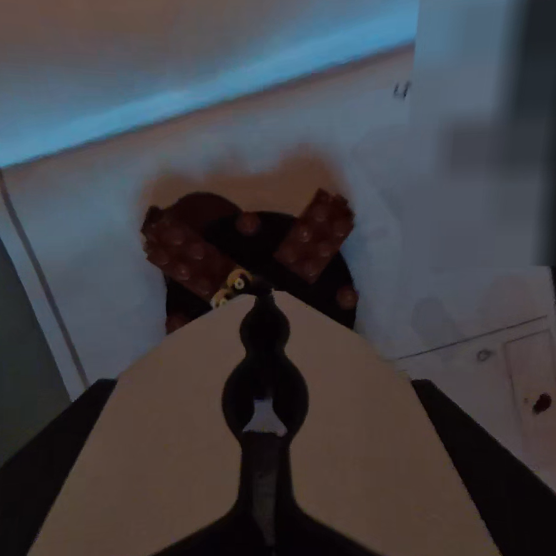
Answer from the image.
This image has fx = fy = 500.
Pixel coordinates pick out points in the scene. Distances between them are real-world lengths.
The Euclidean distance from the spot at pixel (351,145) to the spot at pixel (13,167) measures 10.9 centimetres.
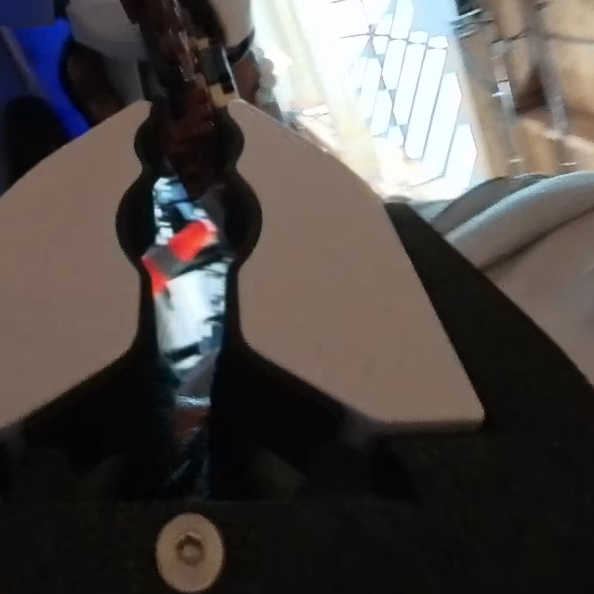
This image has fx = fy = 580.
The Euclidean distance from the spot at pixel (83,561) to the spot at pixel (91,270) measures 3.8 centimetres.
